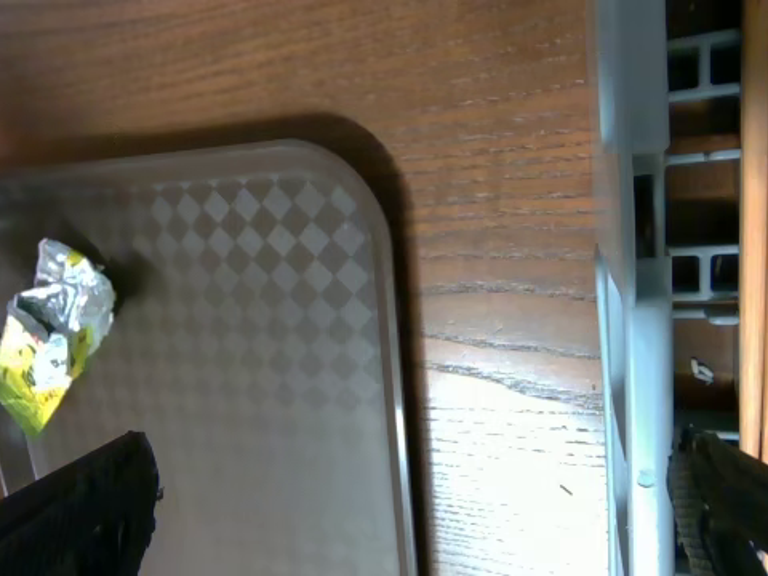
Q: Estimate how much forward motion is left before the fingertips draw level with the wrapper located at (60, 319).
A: 0.172 meters
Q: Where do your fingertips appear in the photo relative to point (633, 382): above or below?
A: below
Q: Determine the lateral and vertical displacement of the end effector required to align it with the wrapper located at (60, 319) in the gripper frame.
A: 0.186 meters to the left and 0.061 meters down
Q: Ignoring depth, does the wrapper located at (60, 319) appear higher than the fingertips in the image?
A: yes
